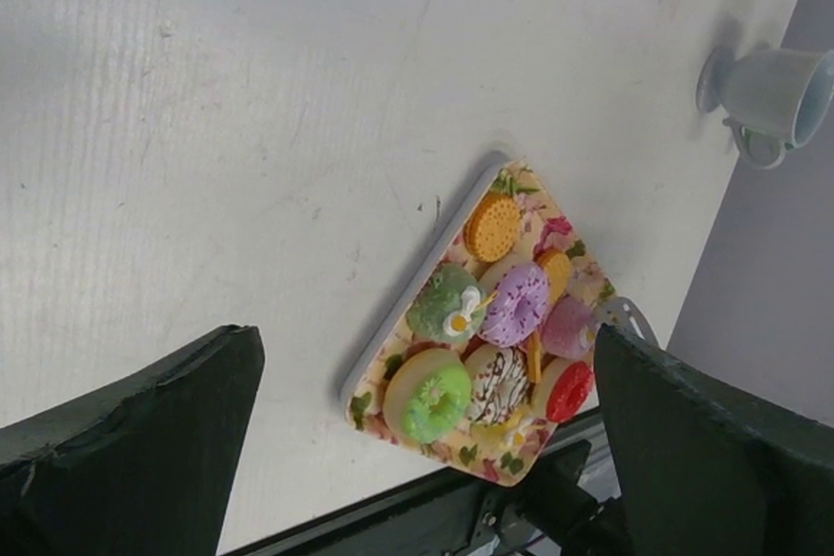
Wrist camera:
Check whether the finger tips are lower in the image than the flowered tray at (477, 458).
no
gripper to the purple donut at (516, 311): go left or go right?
right
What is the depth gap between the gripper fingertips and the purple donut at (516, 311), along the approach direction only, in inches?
7.4
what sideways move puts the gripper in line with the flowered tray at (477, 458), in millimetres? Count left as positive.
-44
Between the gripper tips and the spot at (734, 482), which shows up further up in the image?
the gripper tips
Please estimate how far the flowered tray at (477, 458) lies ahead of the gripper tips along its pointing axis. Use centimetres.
14.3
